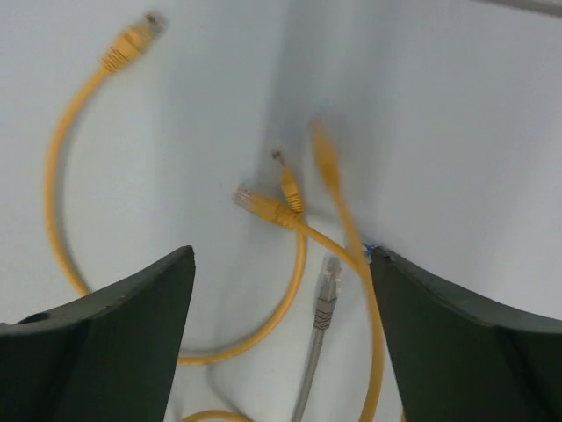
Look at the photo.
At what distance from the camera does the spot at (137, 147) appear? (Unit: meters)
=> About 0.223 m from the camera.
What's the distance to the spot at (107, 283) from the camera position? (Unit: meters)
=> Approximately 0.244 m.
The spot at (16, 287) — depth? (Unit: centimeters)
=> Close to 24.9 cm.
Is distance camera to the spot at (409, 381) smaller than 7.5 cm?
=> no
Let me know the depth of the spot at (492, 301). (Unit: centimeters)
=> 8.4 cm.
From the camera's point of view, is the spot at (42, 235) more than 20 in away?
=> no
